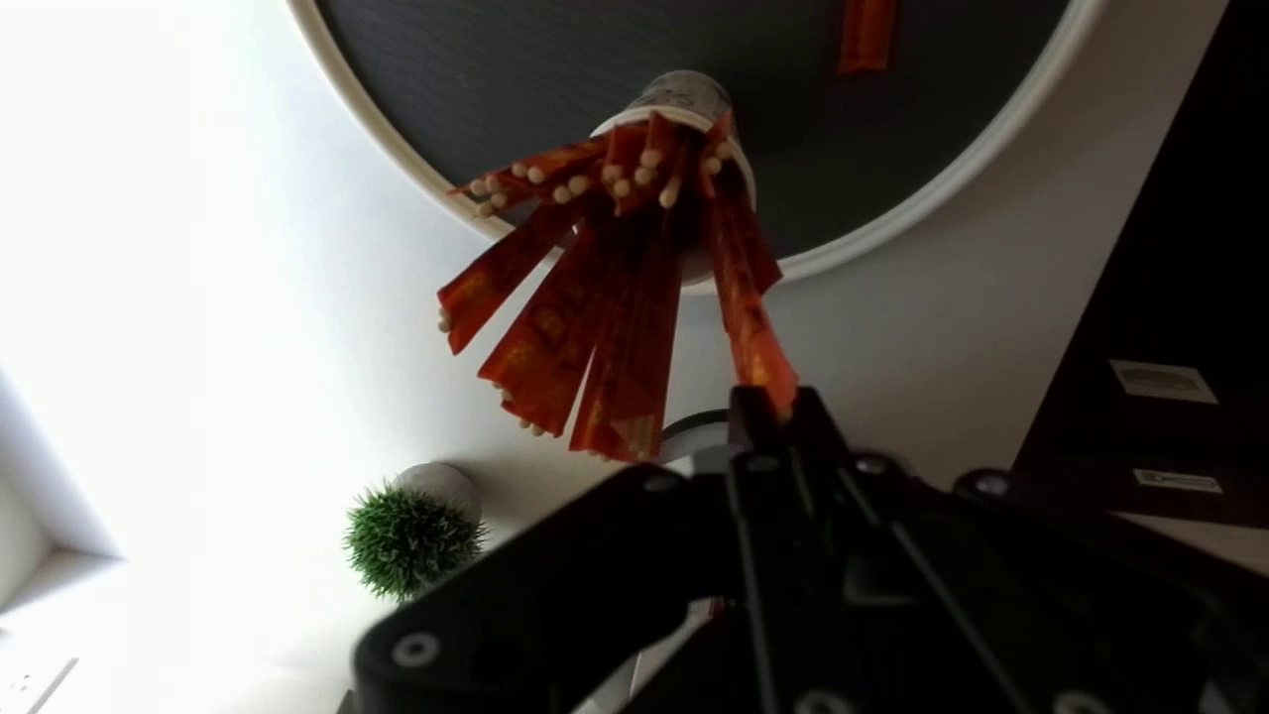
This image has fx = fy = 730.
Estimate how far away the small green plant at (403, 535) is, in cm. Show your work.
Physical size ≈ 9.7 cm
Endpoints: (355, 567), (448, 507)
Size in pixels = √((448 - 355)² + (567 - 507)²) = 111 px
Depth = focal length × physical size / size in pixels = 730 × 9.7 / 111 = 63.8 cm
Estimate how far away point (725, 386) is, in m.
0.57
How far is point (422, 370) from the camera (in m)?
0.60
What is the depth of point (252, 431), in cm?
68.6
